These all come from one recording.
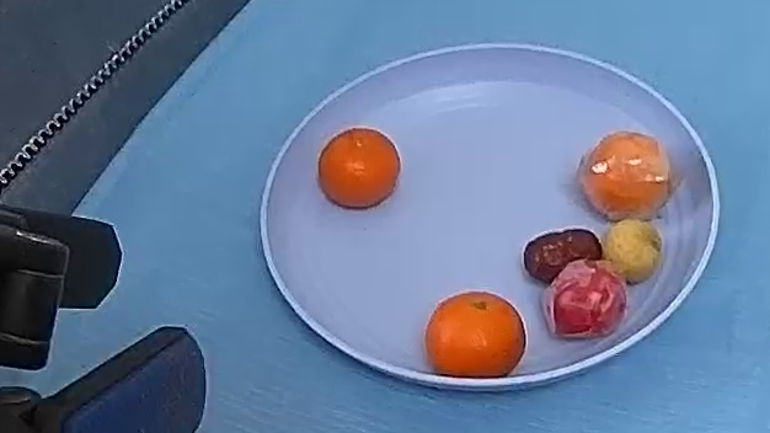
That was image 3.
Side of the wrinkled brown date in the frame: right.
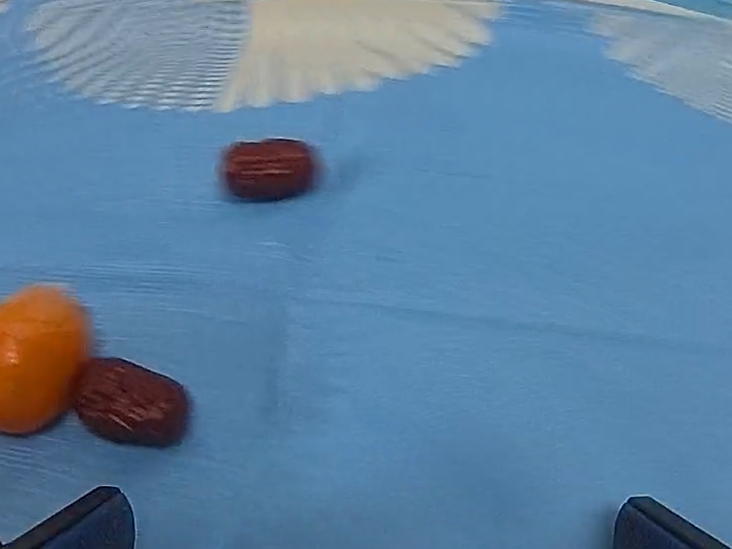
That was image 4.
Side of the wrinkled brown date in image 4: left.
